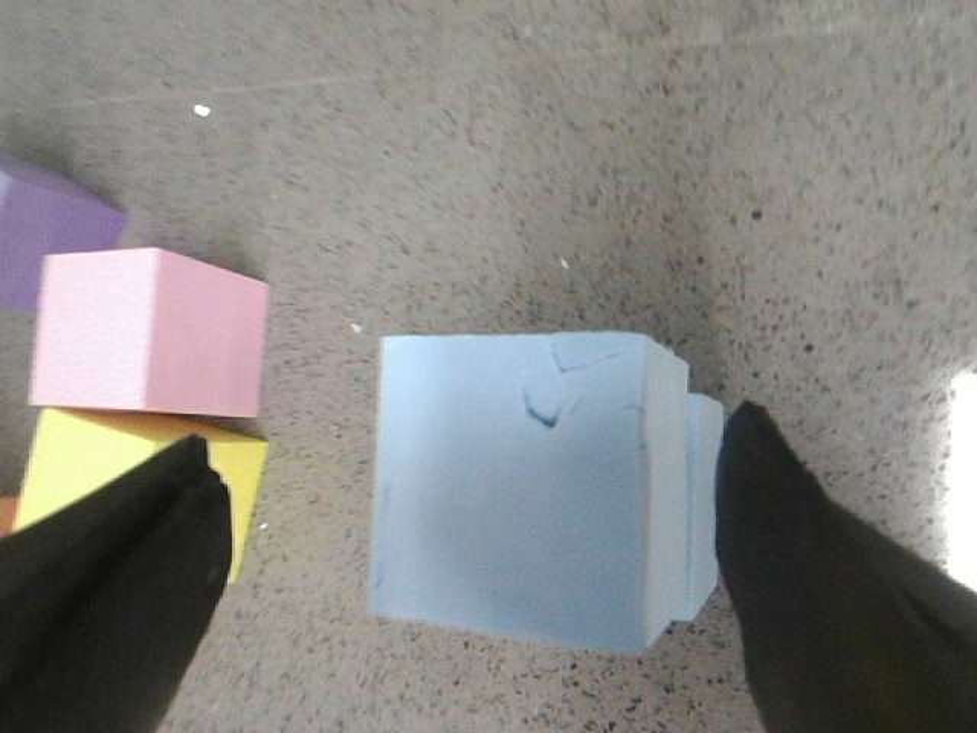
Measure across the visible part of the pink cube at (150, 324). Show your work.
Physical size ≈ 5.9 cm
Edges: (145, 410), (155, 248)
Apparent size = √((155 − 145)² + (410 − 248)²) = 162 px
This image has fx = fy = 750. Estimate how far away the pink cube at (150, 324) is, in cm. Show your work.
Distance from the camera = focal length × physical size / apparent size = 750 × 5.9 / 162 = 27.3 cm
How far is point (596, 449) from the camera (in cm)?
14.4
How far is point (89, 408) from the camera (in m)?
0.297
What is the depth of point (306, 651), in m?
0.298
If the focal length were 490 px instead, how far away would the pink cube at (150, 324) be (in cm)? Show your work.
Distance from the camera = focal length × physical size / apparent size = 490 × 5.9 / 162 = 17.8 cm
